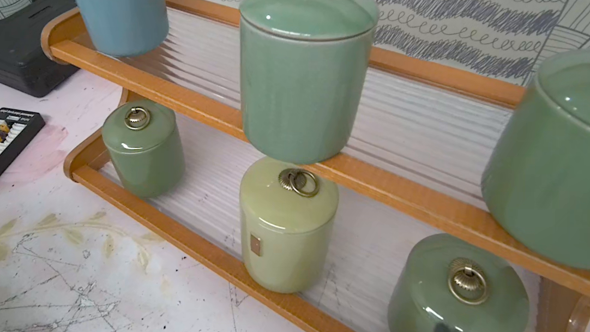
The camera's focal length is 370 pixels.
Input: How wide does the sage green canister at column 141, row 135 measure? Roughly is fine.
Output: 7 centimeters
Input: Estimate how far from the lens the sage green canister at column 141, row 135 is. Roughly is fine.
Output: 35 centimeters
